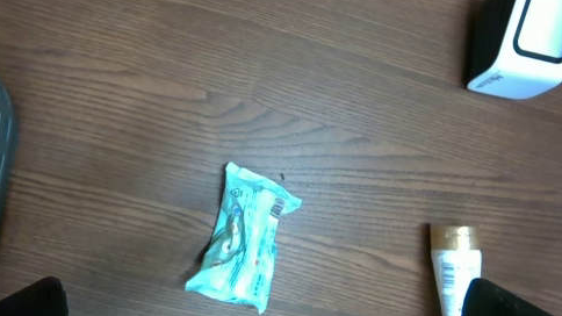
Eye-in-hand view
What distance is the spot at <215, 44> from the camera at, in cm? Just the number.
39.8
Which is closer to where the photo was taken from, the spot at <312, 105> or the spot at <52, 157>?
spot at <52, 157>
I'd like the distance from the camera to the spot at <473, 184>. In cm, please. Just the number.
45.3
distance camera the spot at <89, 210>
In cm, please. Just the number.
35.0
Between the spot at <478, 307> and the spot at <482, 152>, what's closest to the camera?
spot at <478, 307>
